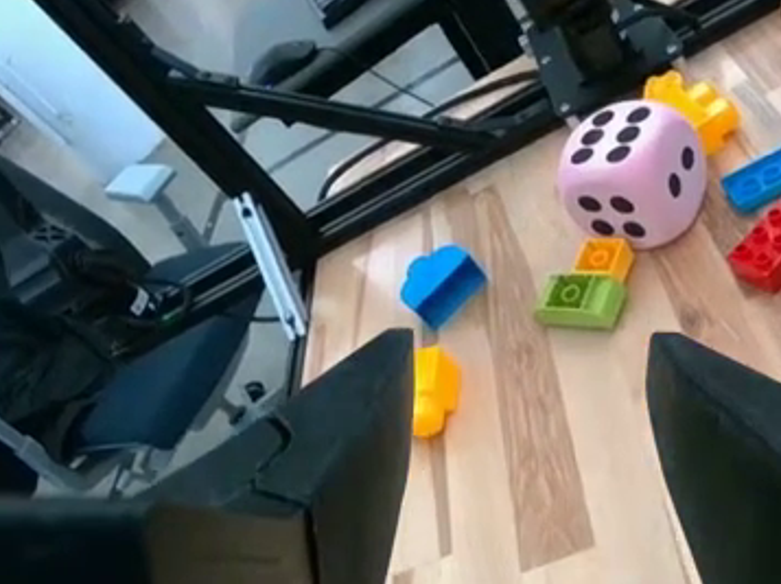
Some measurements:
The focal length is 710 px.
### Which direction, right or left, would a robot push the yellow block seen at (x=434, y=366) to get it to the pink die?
Right.

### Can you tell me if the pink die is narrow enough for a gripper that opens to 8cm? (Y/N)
N.

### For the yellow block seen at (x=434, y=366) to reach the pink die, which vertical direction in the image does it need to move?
Up.

